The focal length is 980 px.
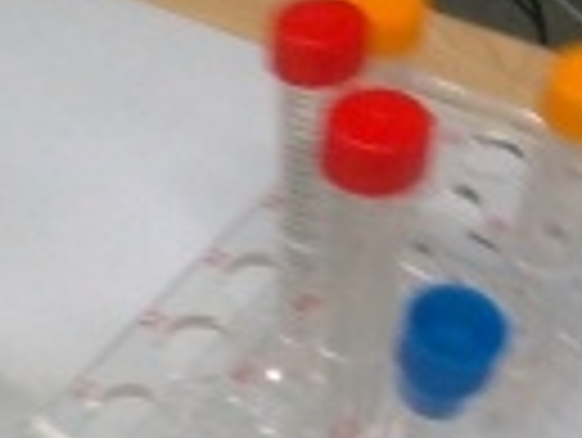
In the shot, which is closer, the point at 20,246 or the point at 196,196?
the point at 20,246

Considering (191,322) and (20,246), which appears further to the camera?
(20,246)

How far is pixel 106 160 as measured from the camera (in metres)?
0.368

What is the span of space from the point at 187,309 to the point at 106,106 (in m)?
0.189

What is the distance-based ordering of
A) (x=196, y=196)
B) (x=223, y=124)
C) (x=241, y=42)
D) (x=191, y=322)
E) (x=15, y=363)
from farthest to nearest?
(x=241, y=42)
(x=223, y=124)
(x=196, y=196)
(x=15, y=363)
(x=191, y=322)

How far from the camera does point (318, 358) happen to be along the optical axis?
21.6cm

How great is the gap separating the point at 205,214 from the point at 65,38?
0.131 m

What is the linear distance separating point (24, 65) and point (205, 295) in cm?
22.4

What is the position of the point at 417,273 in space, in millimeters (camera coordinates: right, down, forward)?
(28, 12, 235)

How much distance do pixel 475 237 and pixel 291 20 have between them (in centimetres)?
7.4

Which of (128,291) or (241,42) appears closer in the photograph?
(128,291)

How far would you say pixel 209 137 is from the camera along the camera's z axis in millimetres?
380

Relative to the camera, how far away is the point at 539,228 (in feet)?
0.761

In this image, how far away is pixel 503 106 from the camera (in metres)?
0.278

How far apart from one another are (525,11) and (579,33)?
9.4 cm

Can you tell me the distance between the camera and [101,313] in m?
0.312

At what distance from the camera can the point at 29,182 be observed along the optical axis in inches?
14.00

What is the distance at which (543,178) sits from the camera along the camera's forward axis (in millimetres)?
223

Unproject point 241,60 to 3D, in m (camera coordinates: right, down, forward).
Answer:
(-0.022, -0.067, 0.417)

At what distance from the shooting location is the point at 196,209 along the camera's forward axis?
350mm

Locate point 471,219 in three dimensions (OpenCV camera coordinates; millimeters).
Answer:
(42, 0, 249)

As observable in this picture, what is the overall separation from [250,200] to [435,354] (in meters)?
0.200

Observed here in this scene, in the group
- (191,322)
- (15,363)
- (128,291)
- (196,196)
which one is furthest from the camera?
(196,196)
